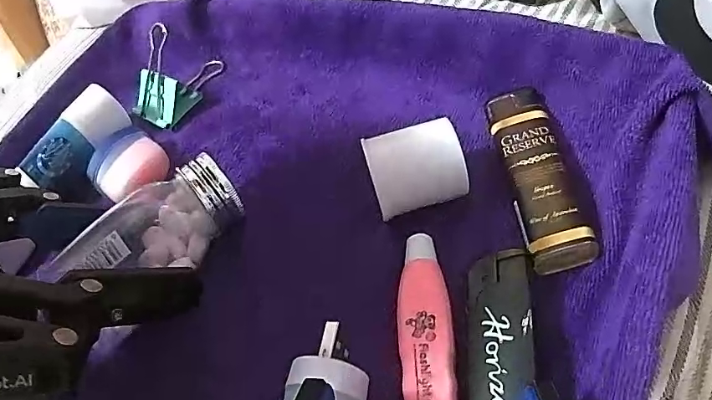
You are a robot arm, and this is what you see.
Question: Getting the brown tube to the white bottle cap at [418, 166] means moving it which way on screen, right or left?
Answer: left

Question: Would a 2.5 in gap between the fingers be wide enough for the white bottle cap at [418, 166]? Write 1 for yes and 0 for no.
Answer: 1

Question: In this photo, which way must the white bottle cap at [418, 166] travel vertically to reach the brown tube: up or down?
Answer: down

